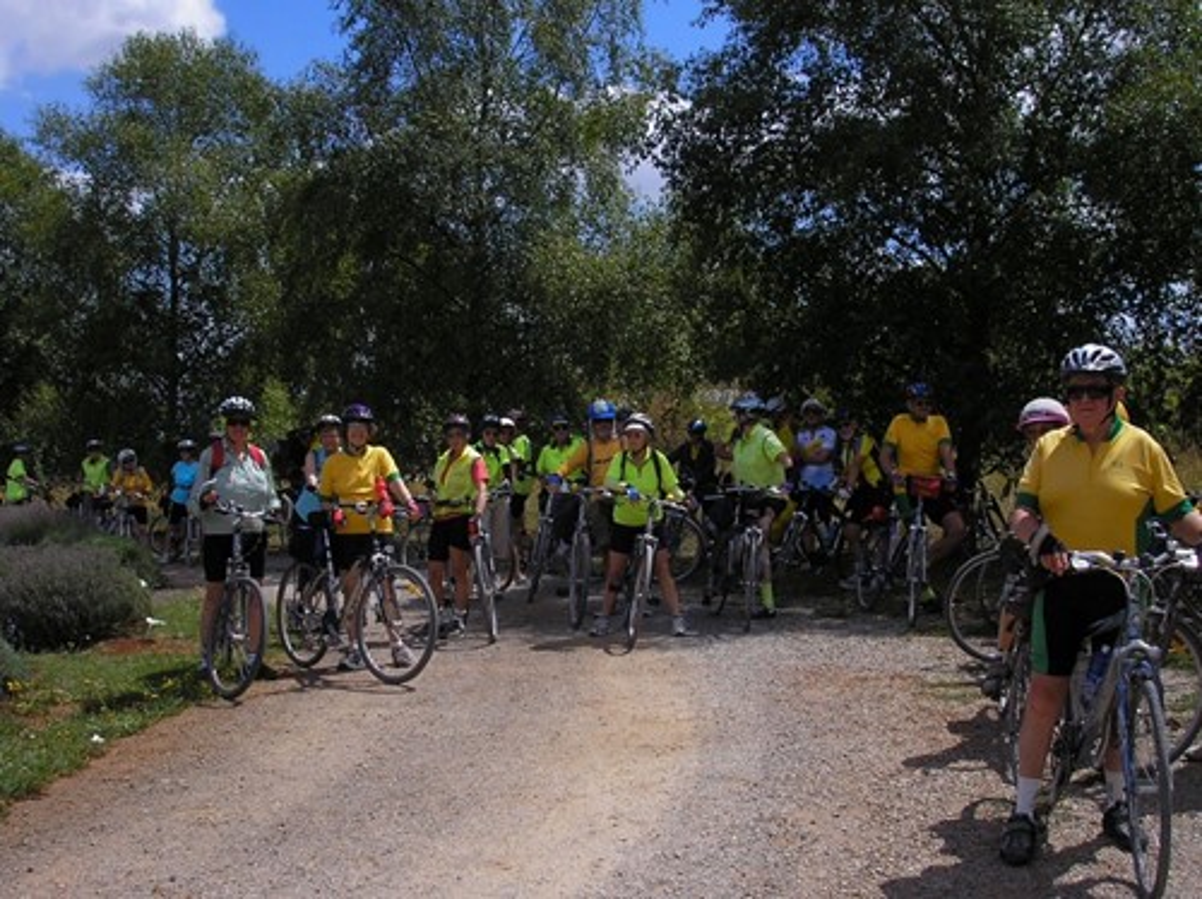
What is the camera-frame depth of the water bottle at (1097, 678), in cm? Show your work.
Edges: (1103, 645), (1087, 704)
Physical size across the line of sight ≈ 25.7 cm
Size in the image = √((1103 - 1087)² + (704 - 645)²) = 61 px
Focal length ≈ 1270 px
Distance from the camera = focal length · physical size / size in the image = 1270 · 25.7 / 61 = 535.1 cm
